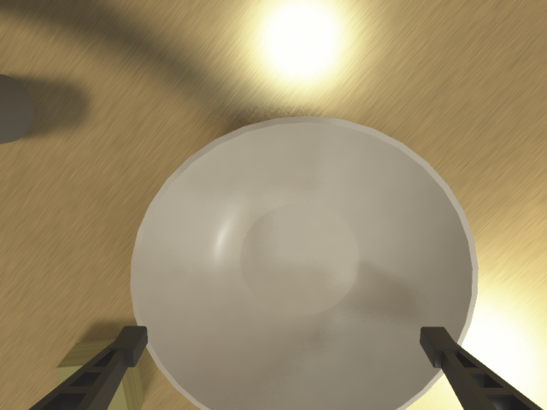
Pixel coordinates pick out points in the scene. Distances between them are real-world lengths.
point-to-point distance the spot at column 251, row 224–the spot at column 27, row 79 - 6.0 inches
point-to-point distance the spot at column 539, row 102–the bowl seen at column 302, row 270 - 6.6 inches
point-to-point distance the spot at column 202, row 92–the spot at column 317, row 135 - 2.9 inches
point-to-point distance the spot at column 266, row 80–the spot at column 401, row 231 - 4.5 inches
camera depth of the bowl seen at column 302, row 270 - 11.2 inches
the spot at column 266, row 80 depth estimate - 10.3 inches
